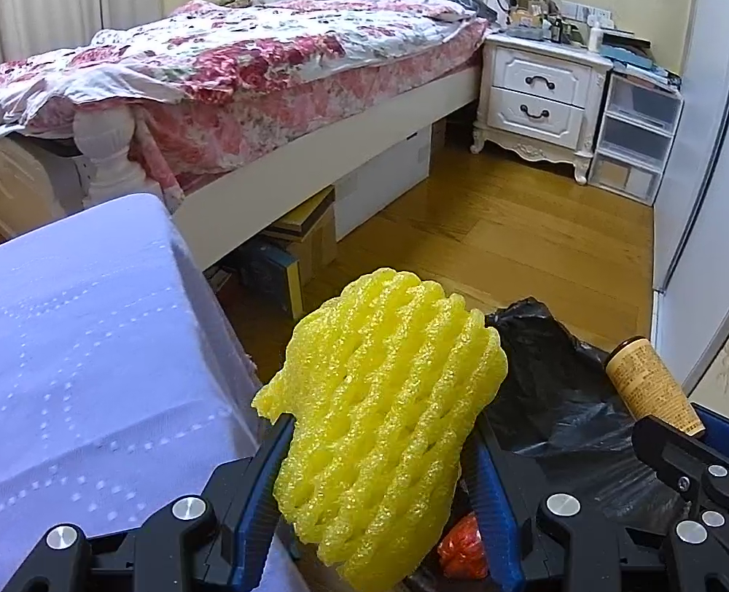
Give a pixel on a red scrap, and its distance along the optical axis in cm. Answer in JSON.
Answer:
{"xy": [464, 547], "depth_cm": 31.4}

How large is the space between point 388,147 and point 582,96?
2.935 feet

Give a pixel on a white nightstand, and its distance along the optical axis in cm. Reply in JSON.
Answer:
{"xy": [541, 99], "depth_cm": 161.7}

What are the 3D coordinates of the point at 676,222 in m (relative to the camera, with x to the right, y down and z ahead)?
(0.959, -0.238, 1.123)

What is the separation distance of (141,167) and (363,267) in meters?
0.752

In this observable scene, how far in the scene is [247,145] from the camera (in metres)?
0.818

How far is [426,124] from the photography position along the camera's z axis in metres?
1.496

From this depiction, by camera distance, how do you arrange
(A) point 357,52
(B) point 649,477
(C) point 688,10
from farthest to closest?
(C) point 688,10 > (A) point 357,52 > (B) point 649,477

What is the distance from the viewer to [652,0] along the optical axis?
4.588 ft

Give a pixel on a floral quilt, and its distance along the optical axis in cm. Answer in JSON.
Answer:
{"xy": [264, 70], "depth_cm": 74.8}

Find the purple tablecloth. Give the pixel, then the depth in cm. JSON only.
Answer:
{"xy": [45, 347], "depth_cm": 20.8}

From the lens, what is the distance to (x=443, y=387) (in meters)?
0.093

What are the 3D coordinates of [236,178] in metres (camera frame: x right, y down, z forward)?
(-0.251, -0.230, 0.834)

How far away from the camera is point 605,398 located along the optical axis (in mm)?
362

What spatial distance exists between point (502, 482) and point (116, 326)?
21.6 centimetres

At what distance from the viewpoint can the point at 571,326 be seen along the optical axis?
3.558 feet

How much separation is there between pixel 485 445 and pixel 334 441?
1.33 inches

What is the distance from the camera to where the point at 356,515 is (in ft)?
0.258

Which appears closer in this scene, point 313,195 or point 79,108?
point 79,108

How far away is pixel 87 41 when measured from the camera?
86.41 inches

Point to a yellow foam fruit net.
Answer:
[388,427]

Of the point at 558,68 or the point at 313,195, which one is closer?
the point at 313,195
